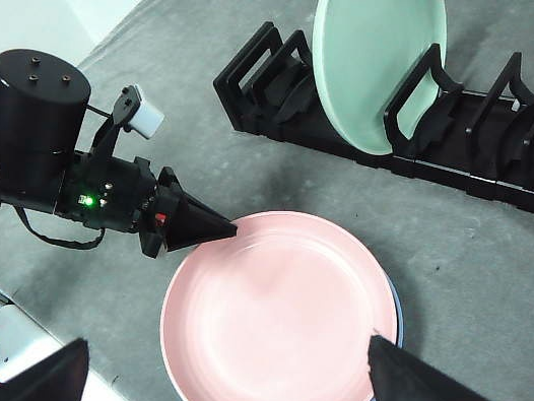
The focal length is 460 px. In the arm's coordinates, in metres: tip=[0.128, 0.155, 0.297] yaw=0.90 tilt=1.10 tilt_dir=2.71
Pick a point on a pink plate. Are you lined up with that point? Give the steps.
Pink plate: pixel (282, 324)
Spot straight below the gripper: below the picture
Error right in the picture ≈ -0.065 m
Error up in the picture ≈ 0.154 m
Picture right, in the arm's axes = (cos(yaw), sin(yaw)) = (cos(0.90), sin(0.90)) = (0.622, 0.783)
Picture up, in the arm's axes = (-sin(yaw), cos(yaw)) = (-0.783, 0.622)
Move = error right × picture right + error up × picture up = -0.065 × (0.622, 0.783) + 0.154 × (-0.783, 0.622) = (-0.161, 0.045) m
New position = tip + move = (0.128, 0.155) + (-0.161, 0.045) = (-0.033, 0.200) m
Distance to move = √((-0.161)² + 0.045²) = 0.167 m
Lined up (within 0.02 m)? 0.167 ≥ 0.02, so no
